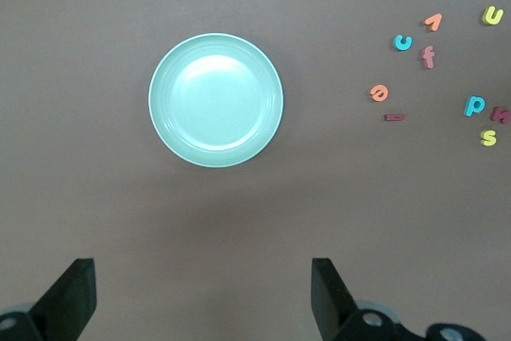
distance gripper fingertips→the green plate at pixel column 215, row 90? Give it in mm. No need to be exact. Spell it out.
four hundred nine millimetres
